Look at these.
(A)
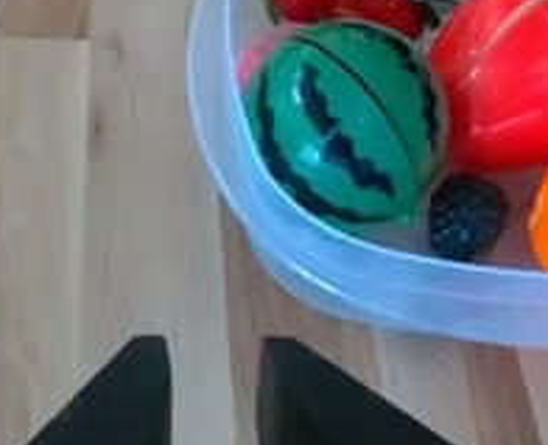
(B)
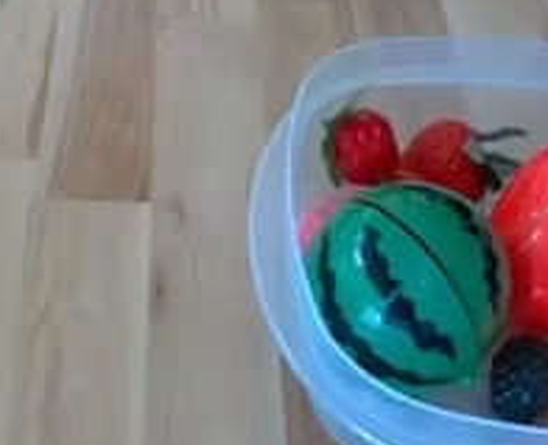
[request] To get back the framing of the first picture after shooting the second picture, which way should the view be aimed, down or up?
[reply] down
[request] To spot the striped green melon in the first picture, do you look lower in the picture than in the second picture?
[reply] no
